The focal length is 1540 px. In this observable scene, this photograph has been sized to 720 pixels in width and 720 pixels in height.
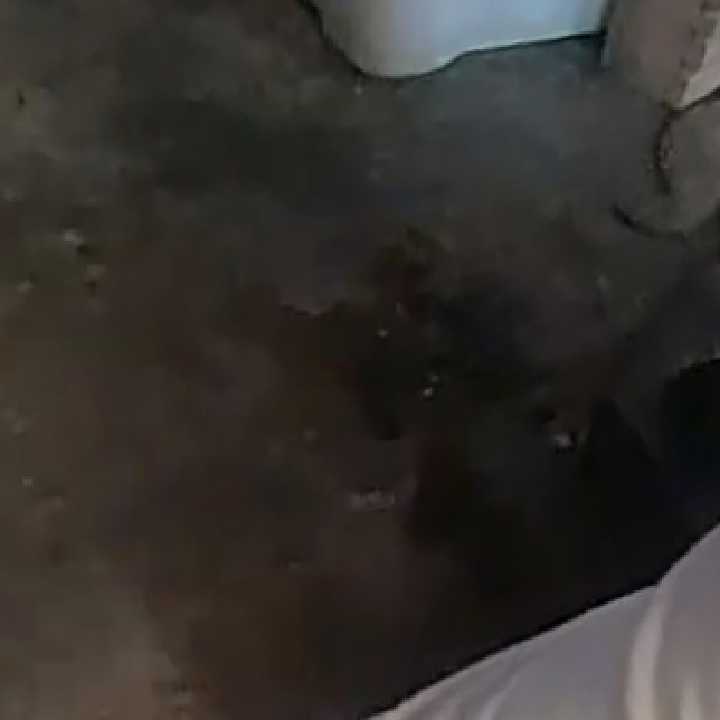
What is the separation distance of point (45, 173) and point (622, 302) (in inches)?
19.14

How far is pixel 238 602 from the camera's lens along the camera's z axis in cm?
102.5

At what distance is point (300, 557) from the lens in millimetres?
1060

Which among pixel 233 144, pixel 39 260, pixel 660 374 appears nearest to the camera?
pixel 660 374

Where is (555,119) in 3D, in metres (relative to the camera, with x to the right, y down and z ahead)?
(0.178, -0.221, 1.439)

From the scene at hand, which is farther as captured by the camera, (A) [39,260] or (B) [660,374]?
(A) [39,260]

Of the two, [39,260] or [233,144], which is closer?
[39,260]

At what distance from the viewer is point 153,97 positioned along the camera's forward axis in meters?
1.398

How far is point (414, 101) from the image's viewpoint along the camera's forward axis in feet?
4.671

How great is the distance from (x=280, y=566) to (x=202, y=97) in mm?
532

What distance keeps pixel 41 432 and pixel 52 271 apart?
15.5 centimetres

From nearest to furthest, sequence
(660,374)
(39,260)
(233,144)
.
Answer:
(660,374) → (39,260) → (233,144)

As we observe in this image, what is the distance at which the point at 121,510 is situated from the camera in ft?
3.459

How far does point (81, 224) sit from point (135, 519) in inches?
11.33

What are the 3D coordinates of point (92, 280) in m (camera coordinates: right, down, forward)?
(-0.209, -0.062, 1.193)

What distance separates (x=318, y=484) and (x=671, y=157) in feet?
1.672

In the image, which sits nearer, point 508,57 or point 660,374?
point 660,374

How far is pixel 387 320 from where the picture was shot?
116.8 cm

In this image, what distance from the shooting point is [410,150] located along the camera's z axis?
1.383 meters

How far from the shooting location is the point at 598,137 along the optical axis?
4.676 feet

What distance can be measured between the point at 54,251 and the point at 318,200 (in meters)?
0.246

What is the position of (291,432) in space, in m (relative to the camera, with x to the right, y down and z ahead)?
(-0.050, 0.053, 1.124)

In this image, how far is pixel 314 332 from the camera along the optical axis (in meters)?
1.180
